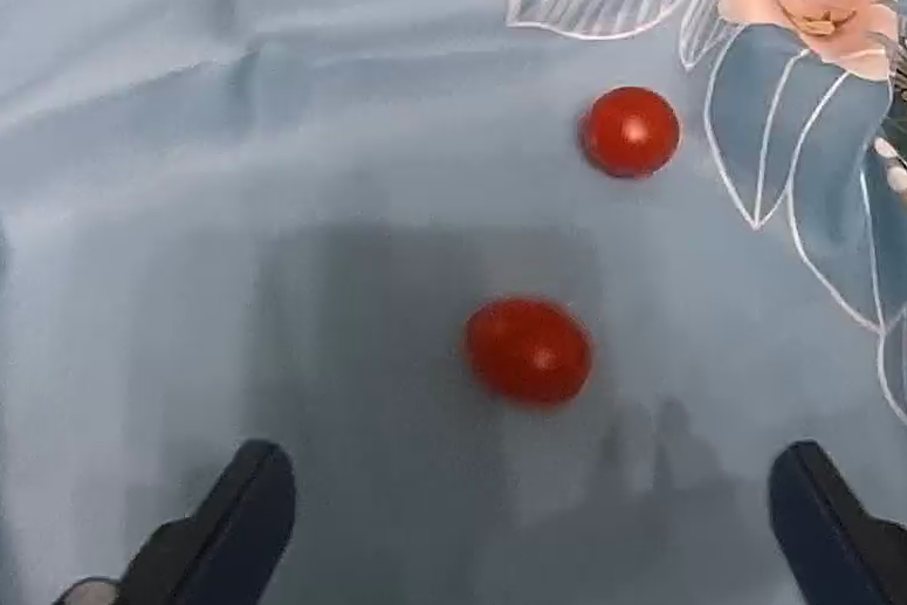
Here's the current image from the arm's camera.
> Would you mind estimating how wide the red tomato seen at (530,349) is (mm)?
30 mm
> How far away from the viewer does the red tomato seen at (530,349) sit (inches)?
6.4 in
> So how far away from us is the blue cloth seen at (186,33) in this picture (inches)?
7.2 in
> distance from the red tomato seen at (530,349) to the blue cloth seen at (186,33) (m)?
0.134 m
